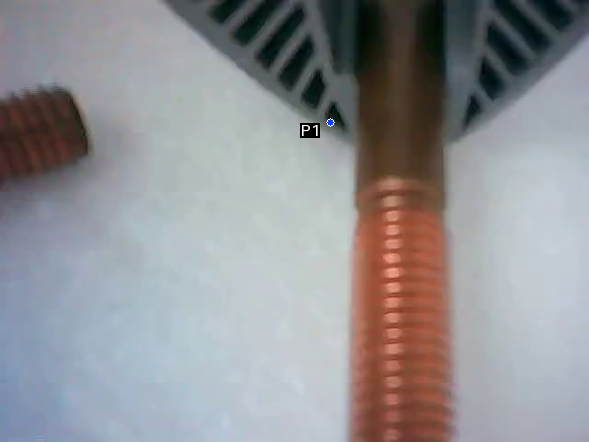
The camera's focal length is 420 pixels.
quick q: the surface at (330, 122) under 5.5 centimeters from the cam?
No
